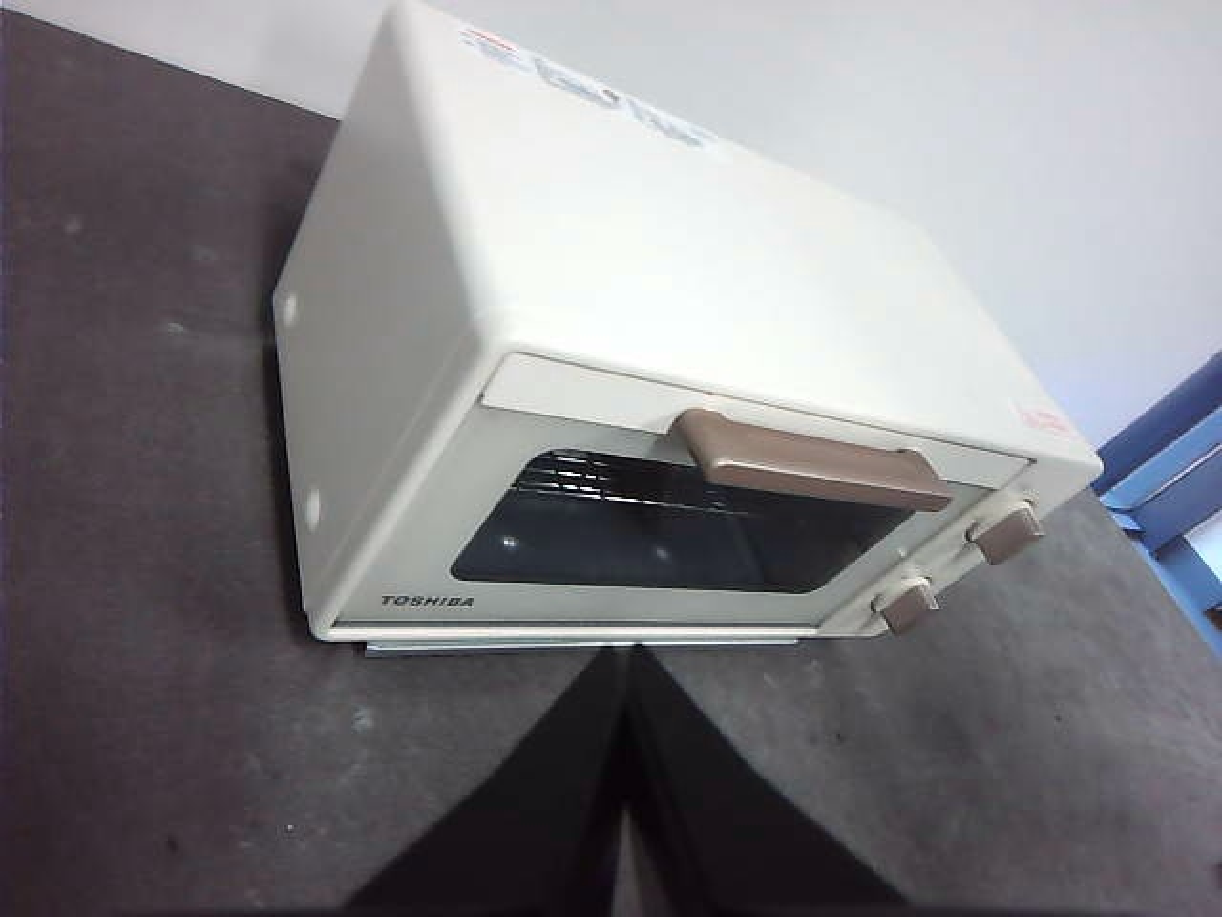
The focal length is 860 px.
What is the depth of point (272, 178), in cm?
58.8
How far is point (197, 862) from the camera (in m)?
0.307
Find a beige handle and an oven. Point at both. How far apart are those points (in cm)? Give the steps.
Beige handle: at (812, 465), depth ≈ 31.5 cm
Oven: at (631, 365), depth ≈ 27.3 cm
Difference in the image plane ≈ 7.3 cm
Depth difference = 31.5 - 27.3 = 4.2 cm
Straight-line distance = sqrt(difference in the image plane^2 + depth difference^2) = sqrt(7.3^2 + 4.2^2) = 8.4 cm
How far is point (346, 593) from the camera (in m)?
0.337
